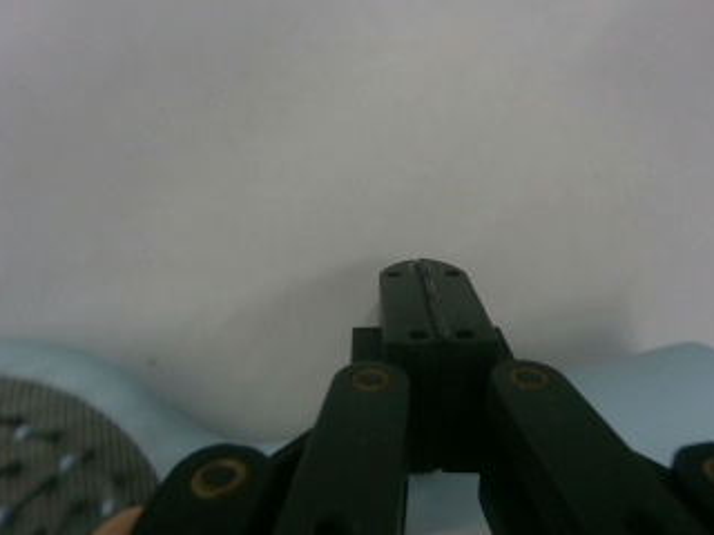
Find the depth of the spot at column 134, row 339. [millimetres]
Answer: 109 mm
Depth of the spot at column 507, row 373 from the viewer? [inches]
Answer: 3 in
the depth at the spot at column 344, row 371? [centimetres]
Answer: 7 cm
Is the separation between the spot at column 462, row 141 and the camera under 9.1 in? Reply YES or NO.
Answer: YES
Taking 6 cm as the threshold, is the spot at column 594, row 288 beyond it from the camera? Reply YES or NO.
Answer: YES
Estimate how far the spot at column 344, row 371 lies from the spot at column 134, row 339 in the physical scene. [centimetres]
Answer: 6 cm
